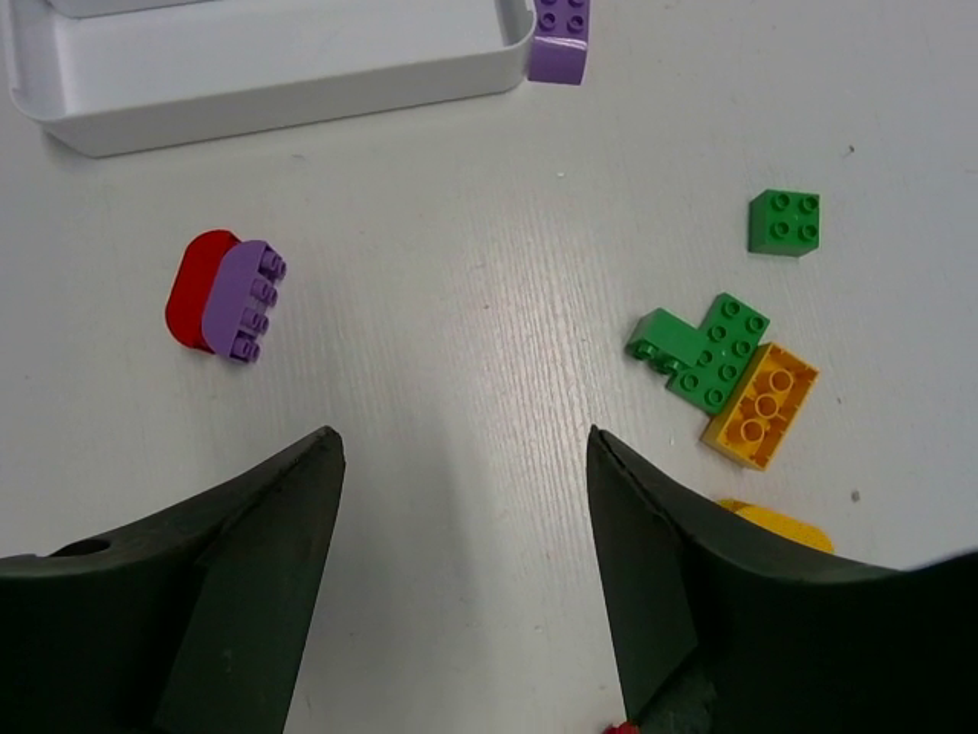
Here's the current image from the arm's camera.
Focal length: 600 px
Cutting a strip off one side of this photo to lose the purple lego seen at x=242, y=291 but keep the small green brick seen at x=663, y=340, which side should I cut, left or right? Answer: left
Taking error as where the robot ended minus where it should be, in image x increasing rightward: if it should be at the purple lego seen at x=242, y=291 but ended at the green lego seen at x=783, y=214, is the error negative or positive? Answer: positive
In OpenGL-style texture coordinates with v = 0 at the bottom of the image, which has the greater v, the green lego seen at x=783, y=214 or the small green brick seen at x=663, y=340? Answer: the green lego
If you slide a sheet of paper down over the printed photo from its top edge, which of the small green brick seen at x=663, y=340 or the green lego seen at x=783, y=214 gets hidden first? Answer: the green lego
